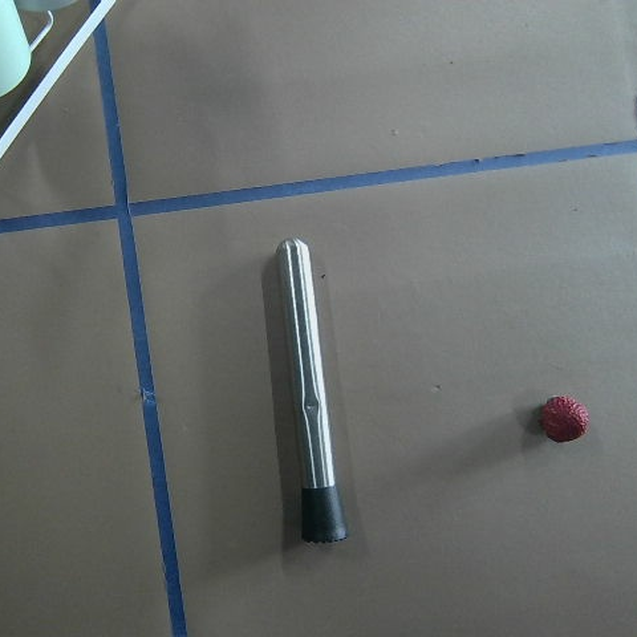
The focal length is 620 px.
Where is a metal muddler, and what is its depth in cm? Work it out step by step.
Pixel: (323, 518)
Edge pixels: (299, 239), (325, 542)
Size in pixels = sqrt((325 - 299)**2 + (542 - 239)**2) = 304 px
True size ~ 20.6 cm
Depth = focal length * true size / size in pixels = 620 * 20.6 / 304 = 42.0 cm
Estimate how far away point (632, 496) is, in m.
0.449
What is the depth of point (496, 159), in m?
0.465
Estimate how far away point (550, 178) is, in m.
0.466
